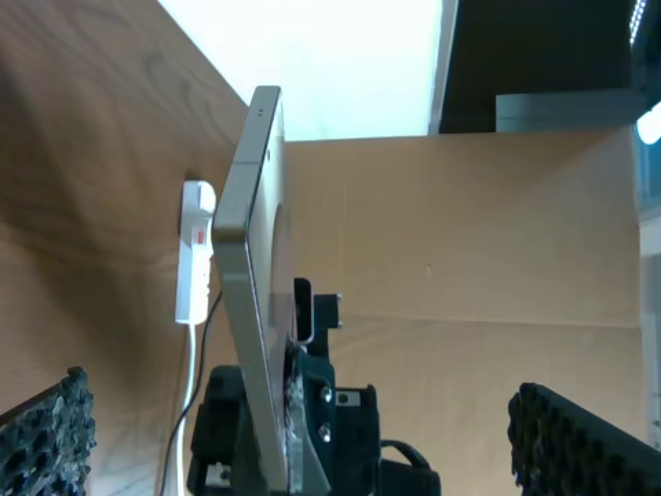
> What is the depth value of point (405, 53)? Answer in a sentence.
The camera is 0.700 m from point (405, 53).
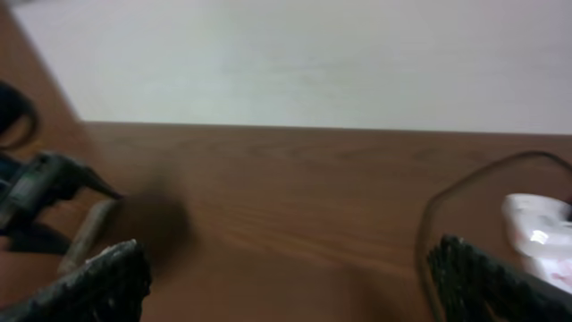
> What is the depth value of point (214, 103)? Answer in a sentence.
The camera is 0.723 m from point (214, 103).
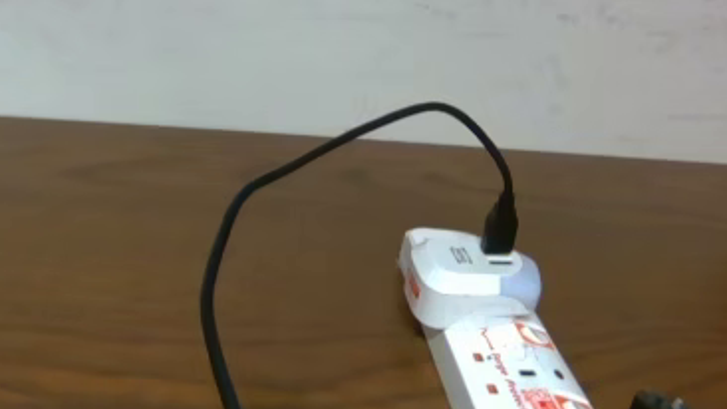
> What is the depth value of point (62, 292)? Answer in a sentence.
The camera is 0.376 m from point (62, 292).
